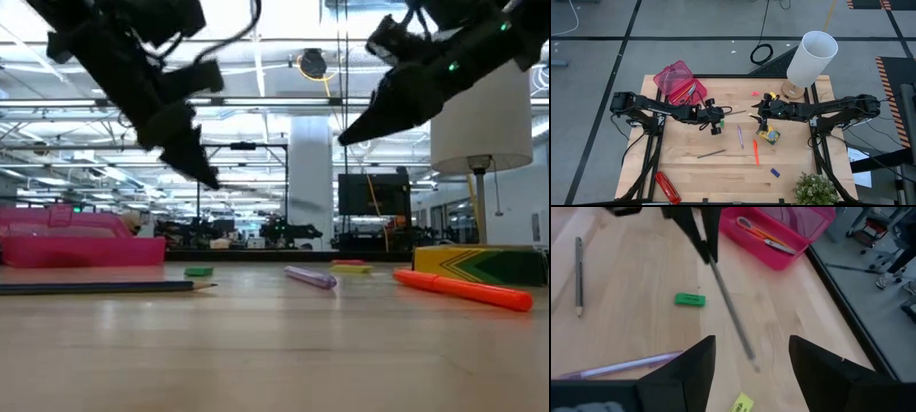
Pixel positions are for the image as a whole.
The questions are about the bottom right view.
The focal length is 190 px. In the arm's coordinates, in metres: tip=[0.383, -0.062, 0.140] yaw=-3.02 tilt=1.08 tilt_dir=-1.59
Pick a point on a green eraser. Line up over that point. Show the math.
Green eraser: pixel (690, 300)
Going straight down, the gripper lands at: (712, 403)
Offset right in the picture ≈ -0.050 m
Offset up in the picture ≈ 0.148 m
Picture right, in the arm's axes = (cos(yaw), sin(yaw)) = (cos(-3.02), sin(-3.02)) = (-0.993, -0.121)
Picture up, in the arm's axes = (-sin(yaw), cos(yaw)) = (0.121, -0.993)
Move = offset right × picture right + offset up × picture up = -0.050 × (-0.993, -0.121) + 0.148 × (0.121, -0.993) = (0.068, -0.141) m
Goal = tip + move = (0.383, -0.062) + (0.068, -0.141) = (0.451, -0.203) m
Distance to move = √(0.068² + (-0.141)²) = 0.157 m
Already lined up (within 0.02 m)? 0.157 ≥ 0.02, so no
